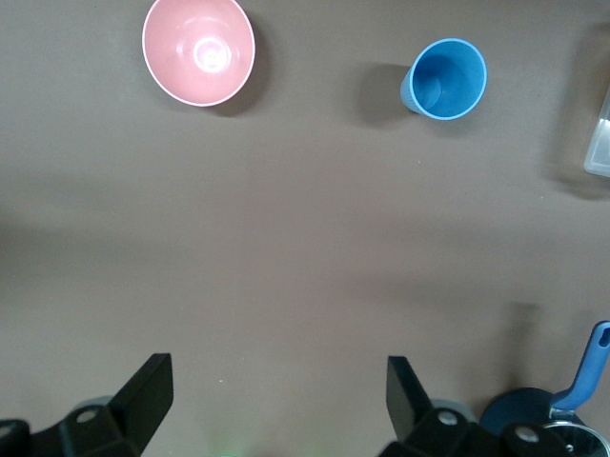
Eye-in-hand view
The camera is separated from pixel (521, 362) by 23.6 inches.
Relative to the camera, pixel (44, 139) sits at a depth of 20.5 inches.
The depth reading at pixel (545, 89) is 19.4 inches.
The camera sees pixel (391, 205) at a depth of 21.1 inches.
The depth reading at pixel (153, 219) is 21.6 inches.
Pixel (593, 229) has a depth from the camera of 21.3 inches.
